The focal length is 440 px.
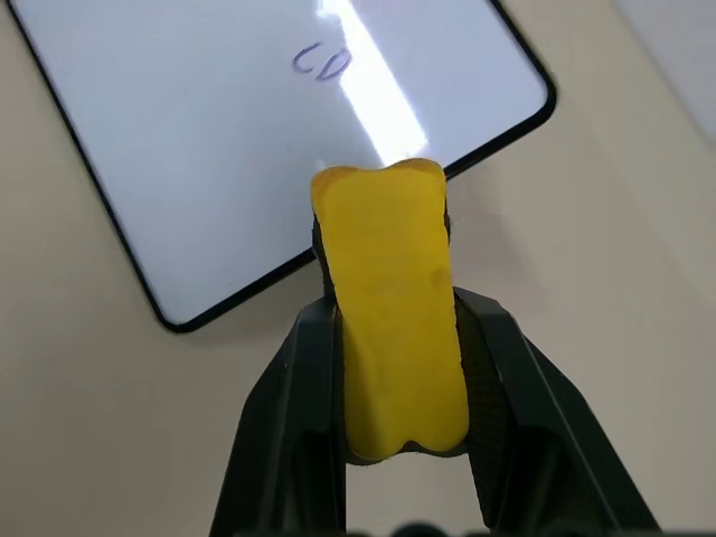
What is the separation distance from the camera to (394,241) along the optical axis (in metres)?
0.09

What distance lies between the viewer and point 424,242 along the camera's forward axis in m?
0.09

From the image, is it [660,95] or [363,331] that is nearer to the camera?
[363,331]

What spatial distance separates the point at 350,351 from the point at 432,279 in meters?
0.02

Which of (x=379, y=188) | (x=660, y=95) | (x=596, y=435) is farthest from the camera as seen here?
(x=660, y=95)

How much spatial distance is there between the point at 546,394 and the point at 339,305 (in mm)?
37

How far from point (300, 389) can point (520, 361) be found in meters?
0.03

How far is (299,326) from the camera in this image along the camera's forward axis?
7.8 centimetres

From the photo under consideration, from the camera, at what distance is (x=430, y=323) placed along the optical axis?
80mm

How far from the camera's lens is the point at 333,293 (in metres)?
0.09

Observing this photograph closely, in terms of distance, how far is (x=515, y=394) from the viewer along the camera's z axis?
0.06m

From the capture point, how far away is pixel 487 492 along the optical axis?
0.07m

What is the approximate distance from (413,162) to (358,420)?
5.4 cm

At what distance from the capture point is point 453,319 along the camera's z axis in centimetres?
8.2

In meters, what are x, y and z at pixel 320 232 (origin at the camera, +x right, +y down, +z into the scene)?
(-0.007, -0.007, 0.092)

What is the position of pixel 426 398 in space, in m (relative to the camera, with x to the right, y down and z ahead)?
(0.013, 0.023, 0.076)

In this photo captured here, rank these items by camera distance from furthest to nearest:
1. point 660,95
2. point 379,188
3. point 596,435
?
point 660,95 → point 379,188 → point 596,435

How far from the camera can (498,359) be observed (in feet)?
0.22

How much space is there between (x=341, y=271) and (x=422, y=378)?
0.03 meters

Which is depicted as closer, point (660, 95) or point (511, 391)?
point (511, 391)

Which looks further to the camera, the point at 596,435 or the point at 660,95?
the point at 660,95

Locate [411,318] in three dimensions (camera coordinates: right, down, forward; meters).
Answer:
(0.011, 0.009, 0.080)

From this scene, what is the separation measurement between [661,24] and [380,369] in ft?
0.76
